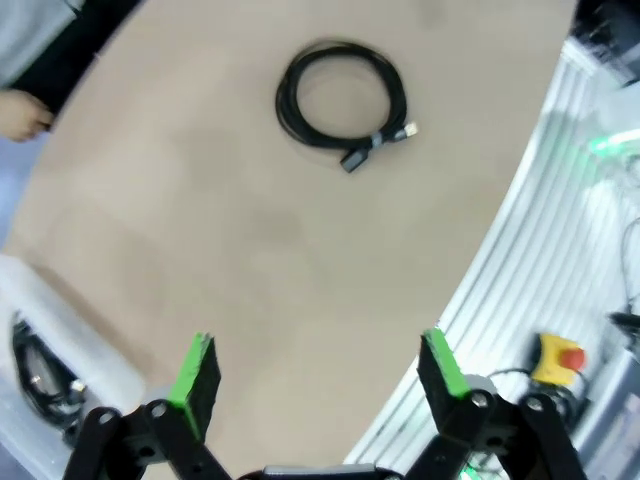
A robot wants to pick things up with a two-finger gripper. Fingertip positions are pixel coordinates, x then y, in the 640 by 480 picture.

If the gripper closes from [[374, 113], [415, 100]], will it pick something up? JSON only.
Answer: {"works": true}

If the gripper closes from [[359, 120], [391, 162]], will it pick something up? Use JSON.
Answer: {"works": true}

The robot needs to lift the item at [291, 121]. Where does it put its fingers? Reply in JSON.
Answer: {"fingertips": [[379, 105], [413, 111]]}

